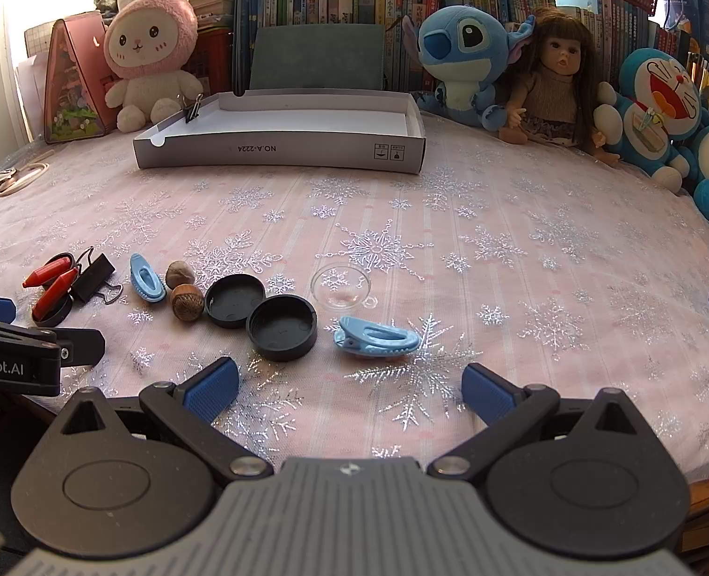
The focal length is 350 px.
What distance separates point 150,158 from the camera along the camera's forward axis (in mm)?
303

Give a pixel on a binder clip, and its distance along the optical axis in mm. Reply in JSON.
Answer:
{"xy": [193, 107], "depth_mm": 386}

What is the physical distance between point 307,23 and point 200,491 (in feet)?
2.160

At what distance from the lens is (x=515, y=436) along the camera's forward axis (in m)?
0.065

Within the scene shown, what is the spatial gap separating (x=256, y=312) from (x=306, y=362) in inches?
1.40

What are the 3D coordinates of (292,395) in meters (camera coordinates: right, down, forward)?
(-0.027, 0.047, 0.145)

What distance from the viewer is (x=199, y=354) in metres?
0.156

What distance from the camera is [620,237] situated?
0.838 ft

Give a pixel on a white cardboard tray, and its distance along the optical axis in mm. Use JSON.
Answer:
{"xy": [281, 148], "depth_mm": 293}

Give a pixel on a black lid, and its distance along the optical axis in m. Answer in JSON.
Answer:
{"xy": [281, 329], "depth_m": 0.166}

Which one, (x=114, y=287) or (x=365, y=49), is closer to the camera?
(x=114, y=287)

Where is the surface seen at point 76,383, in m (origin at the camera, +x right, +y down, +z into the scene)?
(-0.145, 0.051, 0.135)

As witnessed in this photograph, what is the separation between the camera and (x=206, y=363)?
15.3 cm

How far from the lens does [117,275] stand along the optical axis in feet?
0.637

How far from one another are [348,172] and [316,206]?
0.213 feet

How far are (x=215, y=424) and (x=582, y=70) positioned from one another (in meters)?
0.598

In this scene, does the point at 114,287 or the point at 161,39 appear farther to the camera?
the point at 161,39

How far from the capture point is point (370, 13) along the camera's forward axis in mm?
470

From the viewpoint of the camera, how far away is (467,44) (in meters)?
0.355

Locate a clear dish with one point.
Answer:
(339, 286)

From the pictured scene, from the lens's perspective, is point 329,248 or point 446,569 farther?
point 329,248

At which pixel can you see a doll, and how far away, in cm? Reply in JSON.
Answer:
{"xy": [554, 78], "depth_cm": 38.2}
